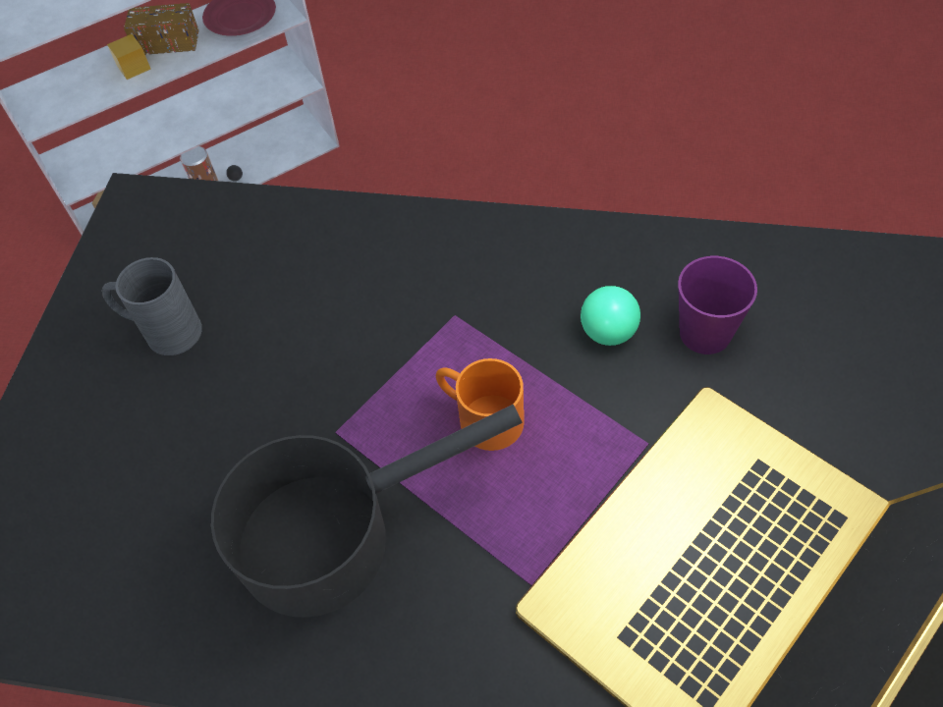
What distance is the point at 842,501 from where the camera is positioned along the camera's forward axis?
1025mm

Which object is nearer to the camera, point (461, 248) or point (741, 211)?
point (461, 248)

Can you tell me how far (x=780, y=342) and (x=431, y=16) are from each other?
1878 millimetres

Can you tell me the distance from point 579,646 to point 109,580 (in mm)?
514

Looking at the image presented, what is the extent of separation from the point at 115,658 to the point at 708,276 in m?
0.79

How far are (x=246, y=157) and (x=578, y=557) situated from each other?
173.0 centimetres

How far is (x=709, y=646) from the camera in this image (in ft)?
3.11

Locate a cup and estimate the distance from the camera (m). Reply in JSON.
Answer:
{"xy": [714, 297], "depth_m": 1.158}

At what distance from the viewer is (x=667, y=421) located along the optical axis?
1.10 m

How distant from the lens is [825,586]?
3.197 feet

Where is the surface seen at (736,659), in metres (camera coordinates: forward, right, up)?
(0.939, 0.263, -0.304)

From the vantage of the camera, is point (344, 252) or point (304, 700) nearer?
point (304, 700)

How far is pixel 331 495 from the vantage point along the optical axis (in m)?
1.07

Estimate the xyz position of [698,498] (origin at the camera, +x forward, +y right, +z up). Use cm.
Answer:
(103.7, 24.9, -15.9)

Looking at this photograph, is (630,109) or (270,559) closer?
(270,559)

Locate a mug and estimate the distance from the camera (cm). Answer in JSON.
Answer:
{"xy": [486, 396], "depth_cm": 113.0}

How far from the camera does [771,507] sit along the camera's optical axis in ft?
3.36

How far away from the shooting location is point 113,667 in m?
0.98

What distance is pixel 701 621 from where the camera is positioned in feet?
3.16
